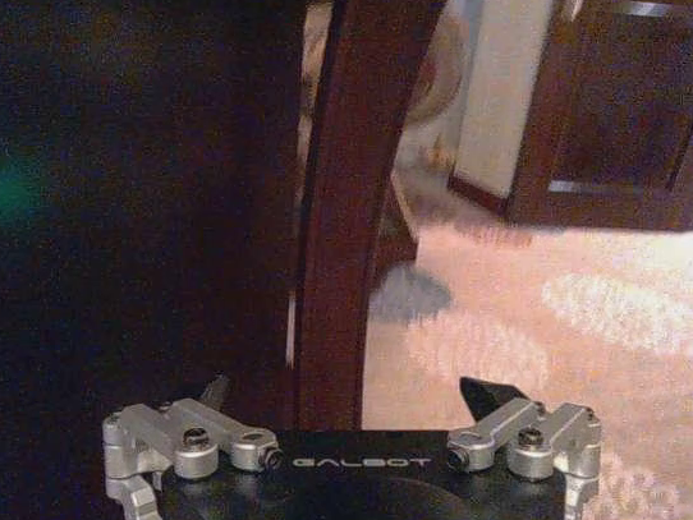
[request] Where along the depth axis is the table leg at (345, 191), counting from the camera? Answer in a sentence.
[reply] The range from the camera to the table leg at (345, 191) is 0.42 m.
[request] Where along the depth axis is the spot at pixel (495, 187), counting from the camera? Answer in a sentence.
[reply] The range from the camera to the spot at pixel (495, 187) is 2.12 m.
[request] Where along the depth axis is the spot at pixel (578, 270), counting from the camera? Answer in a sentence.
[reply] The range from the camera to the spot at pixel (578, 270) is 1.66 m.
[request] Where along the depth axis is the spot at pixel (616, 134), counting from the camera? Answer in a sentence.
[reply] The range from the camera to the spot at pixel (616, 134) is 1.97 m.
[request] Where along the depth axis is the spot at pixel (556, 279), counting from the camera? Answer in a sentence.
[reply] The range from the camera to the spot at pixel (556, 279) is 1.57 m.
